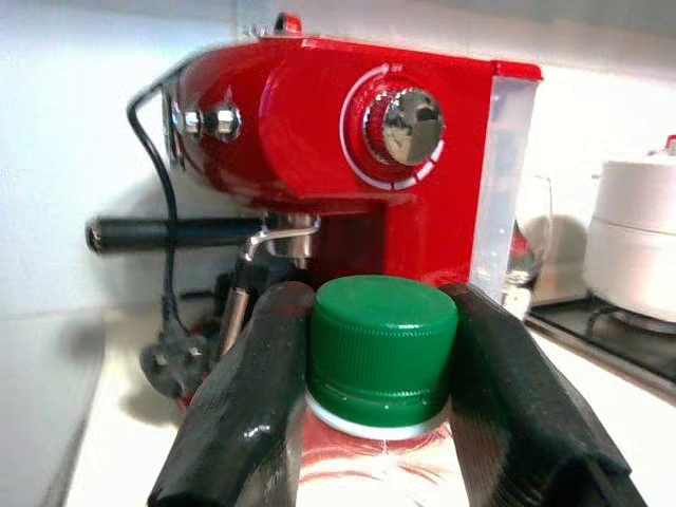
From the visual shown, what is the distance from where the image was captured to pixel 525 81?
0.29 m

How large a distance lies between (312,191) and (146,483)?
0.694 feet

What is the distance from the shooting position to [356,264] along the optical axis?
0.32 meters

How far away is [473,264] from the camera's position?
1.036 ft

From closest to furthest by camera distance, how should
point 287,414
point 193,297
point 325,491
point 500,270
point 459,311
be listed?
point 287,414
point 459,311
point 325,491
point 500,270
point 193,297

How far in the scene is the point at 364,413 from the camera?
2.90 inches

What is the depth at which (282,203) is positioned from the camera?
0.911 ft

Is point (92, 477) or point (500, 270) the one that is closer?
point (92, 477)

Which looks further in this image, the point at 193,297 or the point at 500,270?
the point at 193,297

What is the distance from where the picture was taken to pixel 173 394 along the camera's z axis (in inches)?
11.68

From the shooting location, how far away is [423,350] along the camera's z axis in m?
0.07

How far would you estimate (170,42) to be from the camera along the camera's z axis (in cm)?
39.0

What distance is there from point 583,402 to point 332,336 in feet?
0.13

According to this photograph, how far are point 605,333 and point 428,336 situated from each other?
50.0 centimetres

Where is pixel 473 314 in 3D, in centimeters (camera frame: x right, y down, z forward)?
(2.5, 1.1, 7.9)

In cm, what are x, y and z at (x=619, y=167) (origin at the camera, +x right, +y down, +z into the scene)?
(30.9, -9.7, 47.0)

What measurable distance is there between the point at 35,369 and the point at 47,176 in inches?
7.32

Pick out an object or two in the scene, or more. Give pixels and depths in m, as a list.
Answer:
- glossy red espresso machine (350, 137): 0.245 m
